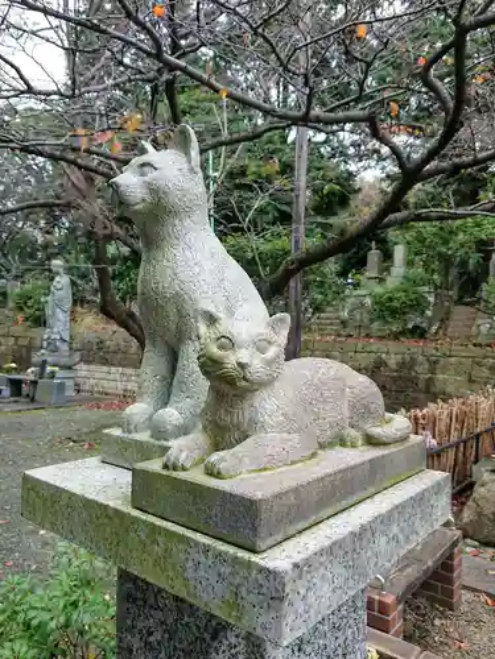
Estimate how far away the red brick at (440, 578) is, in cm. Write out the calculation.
Opposite edges: (429, 576), (455, 582)
Real size ~ 19.7 cm
Apparent size = sqrt((455 - 429)**2 + (582 - 576)**2) = 27 px
Focal length ~ 510 px
Distance from the camera = focal length * real size / apparent size = 510 * 19.7 / 27 = 372.1 cm
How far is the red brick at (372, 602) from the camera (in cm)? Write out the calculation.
Opposite edges: (373, 590), (372, 611)
Real size ~ 12.5 cm
Apparent size = sqrt((373 - 372)**2 + (611 - 590)**2) = 21 px
Distance from the camera = focal length * real size / apparent size = 510 * 12.5 / 21 = 303.6 cm
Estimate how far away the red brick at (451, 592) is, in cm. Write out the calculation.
Opposite edges: (441, 592), (461, 592)
Real size ~ 15.3 cm
Apparent size = 461 - 441 = 20 px
Distance from the camera = focal length * real size / apparent size = 510 * 15.3 / 20 = 390.1 cm
